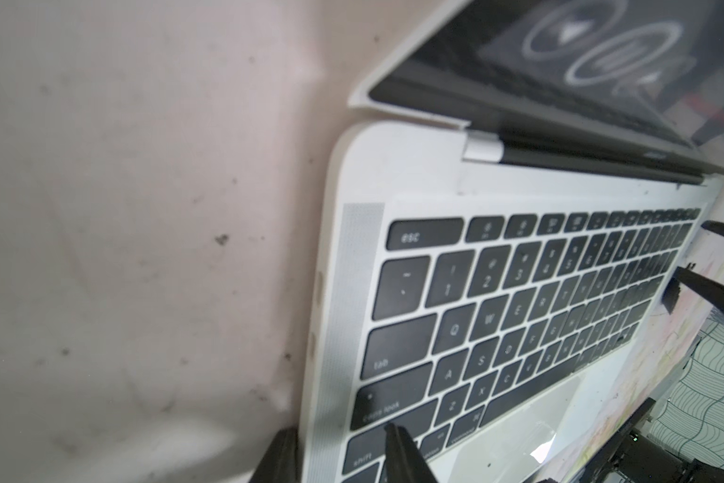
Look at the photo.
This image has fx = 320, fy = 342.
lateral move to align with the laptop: 5cm right.
